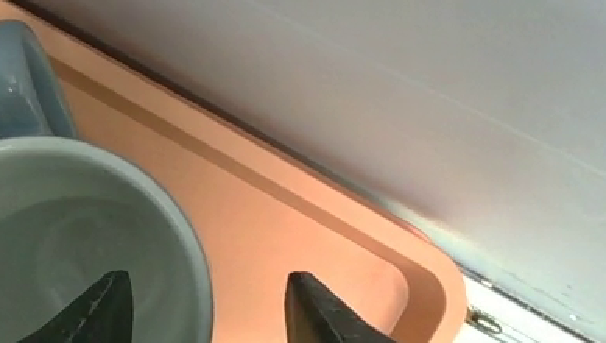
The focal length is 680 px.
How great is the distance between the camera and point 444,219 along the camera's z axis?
0.227m

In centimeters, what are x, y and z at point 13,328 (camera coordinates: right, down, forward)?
(-7.4, 4.0, 16.2)

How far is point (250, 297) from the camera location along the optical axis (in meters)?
0.221

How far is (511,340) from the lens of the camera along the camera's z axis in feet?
1.008

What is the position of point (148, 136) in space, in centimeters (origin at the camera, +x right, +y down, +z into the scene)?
(-5.0, -1.1, 21.4)

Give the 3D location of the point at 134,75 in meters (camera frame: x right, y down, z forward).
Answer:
(-0.049, -0.028, 0.192)

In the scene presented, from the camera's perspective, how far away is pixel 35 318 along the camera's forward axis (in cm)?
17.4

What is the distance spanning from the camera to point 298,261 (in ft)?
0.732

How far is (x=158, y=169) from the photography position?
21.4 centimetres

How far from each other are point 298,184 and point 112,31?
0.255 feet

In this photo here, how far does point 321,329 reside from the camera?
0.113 metres

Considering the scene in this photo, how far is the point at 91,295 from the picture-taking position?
0.405 ft

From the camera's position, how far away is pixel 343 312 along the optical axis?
0.385 feet
